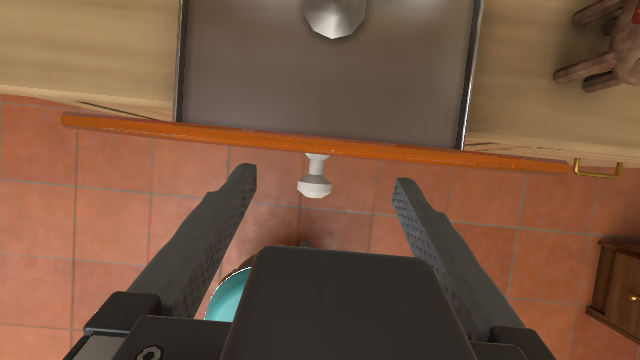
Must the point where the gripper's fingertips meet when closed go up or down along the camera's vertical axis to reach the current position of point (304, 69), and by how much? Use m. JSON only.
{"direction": "up", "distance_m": 0.094}

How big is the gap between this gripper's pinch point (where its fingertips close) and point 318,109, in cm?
9.4

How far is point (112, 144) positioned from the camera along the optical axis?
1.13 m

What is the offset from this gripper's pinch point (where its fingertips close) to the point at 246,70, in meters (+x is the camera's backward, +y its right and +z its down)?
(-0.067, -0.064, -0.093)

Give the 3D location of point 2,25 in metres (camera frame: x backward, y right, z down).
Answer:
(-0.250, -0.279, -0.136)

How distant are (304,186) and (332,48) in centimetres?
12.0

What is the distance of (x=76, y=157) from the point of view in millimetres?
1129

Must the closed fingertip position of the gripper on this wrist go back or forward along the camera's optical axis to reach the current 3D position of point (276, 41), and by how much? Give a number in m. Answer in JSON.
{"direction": "forward", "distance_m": 0.066}

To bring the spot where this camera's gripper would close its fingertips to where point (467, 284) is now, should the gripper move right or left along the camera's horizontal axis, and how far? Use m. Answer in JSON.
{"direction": "right", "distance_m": 0.043}

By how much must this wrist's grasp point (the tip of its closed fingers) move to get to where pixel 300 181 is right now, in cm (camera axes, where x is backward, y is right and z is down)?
(-3.8, -1.7, -0.1)

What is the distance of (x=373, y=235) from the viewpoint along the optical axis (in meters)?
1.17

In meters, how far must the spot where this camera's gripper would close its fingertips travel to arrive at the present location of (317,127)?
0.09

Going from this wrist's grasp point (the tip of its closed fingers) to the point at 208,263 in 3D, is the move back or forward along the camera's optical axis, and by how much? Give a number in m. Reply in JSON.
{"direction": "back", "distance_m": 0.071}

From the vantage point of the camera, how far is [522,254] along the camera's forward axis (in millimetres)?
1181

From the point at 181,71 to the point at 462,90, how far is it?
23.3cm

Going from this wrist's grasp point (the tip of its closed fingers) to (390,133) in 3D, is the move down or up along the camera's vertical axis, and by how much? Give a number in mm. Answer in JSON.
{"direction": "up", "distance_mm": 41}

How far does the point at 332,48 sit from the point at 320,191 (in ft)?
0.40

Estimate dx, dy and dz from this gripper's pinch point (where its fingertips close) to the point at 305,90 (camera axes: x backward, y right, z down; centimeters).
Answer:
(-6.9, -1.5, -7.7)

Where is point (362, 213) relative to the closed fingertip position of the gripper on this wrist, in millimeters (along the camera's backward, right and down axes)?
(-991, 170, 134)

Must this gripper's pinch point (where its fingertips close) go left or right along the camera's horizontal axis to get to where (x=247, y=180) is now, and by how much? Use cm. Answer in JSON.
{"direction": "left", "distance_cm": 4.0}
